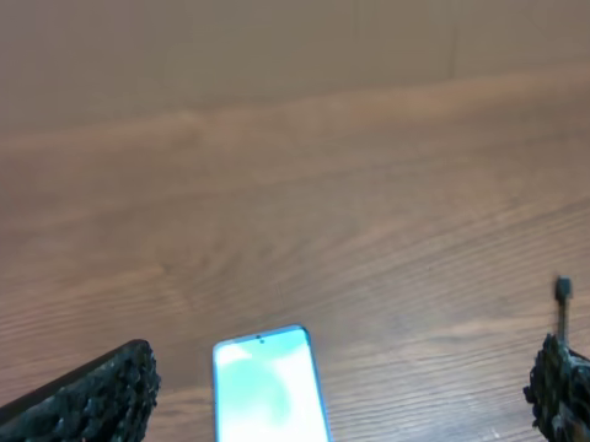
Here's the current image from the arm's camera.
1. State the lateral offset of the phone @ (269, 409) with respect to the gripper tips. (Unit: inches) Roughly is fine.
left: 2 in
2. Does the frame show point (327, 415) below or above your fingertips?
below
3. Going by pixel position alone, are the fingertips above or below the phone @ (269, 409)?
above
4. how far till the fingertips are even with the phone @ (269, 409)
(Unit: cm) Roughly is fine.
13 cm
